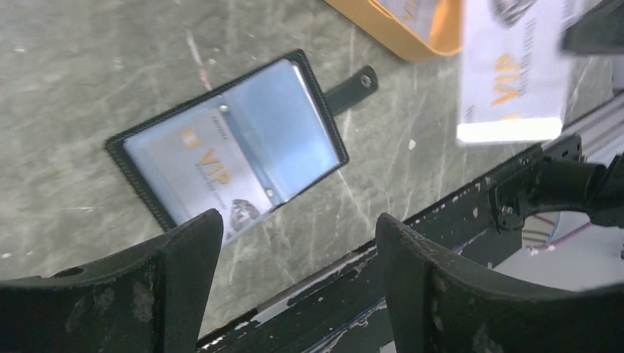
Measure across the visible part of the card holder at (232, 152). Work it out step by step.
Actual size ≈ 18.2 cm
Edges: (144, 202), (365, 97)
Size in the image = √((365 - 144)² + (202 - 97)²) = 245 px
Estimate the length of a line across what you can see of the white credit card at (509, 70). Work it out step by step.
Actual size ≈ 5.4 cm
Edges: (462, 68), (570, 74)
Size in the image = √((570 - 462)² + (74 - 68)²) = 108 px
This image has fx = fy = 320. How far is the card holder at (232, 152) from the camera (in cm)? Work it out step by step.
Depth = focal length · actual size / size in the image = 320 · 18.2 / 245 = 23.8 cm
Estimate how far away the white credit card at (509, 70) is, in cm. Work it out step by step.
Depth = focal length · actual size / size in the image = 320 · 5.4 / 108 = 16.0 cm
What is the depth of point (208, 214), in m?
0.133
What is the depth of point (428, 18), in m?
0.296
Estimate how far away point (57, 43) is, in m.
0.186
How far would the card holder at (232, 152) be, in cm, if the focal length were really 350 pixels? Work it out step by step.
Depth = focal length · actual size / size in the image = 350 · 18.2 / 245 = 26.0 cm
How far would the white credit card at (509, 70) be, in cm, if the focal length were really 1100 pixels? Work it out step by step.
Depth = focal length · actual size / size in the image = 1100 · 5.4 / 108 = 55.0 cm
